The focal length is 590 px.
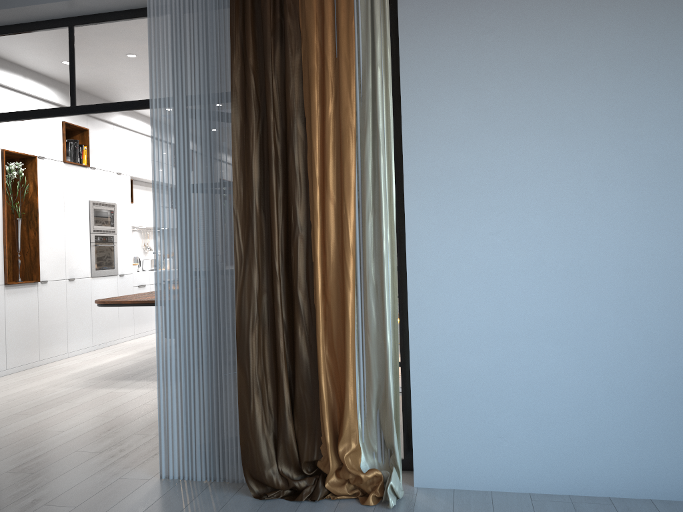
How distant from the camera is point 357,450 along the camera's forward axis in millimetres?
2909

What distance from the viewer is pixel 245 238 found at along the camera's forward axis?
2.99 m

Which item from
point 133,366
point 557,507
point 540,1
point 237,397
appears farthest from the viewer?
point 133,366

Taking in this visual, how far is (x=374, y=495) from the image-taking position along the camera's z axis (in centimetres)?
280

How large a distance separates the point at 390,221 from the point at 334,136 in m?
0.52

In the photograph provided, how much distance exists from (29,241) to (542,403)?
237 inches

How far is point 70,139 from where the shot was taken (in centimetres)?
774

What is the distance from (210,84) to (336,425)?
1.91 metres

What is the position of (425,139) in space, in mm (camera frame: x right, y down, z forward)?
(426, -513, 2988)

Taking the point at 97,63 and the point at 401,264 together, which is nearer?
the point at 401,264

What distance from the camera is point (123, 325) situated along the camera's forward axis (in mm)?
8353

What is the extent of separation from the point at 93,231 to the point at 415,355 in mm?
6650

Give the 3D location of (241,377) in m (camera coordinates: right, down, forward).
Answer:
(-0.50, 0.68, 2.93)

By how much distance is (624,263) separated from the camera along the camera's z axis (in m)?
2.79

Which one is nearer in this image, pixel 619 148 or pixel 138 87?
pixel 619 148

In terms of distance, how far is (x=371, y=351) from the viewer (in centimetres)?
294

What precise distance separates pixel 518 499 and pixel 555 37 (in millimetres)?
2225

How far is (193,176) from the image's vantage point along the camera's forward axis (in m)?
3.22

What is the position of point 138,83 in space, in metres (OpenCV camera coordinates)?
(-1.23, -0.95, 3.57)

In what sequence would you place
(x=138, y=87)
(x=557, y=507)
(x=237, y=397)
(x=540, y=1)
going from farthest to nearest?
1. (x=138, y=87)
2. (x=237, y=397)
3. (x=540, y=1)
4. (x=557, y=507)

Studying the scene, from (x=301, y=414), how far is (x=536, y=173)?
1.67 meters

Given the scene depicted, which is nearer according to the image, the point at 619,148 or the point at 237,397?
the point at 619,148

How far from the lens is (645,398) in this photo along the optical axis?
2767mm
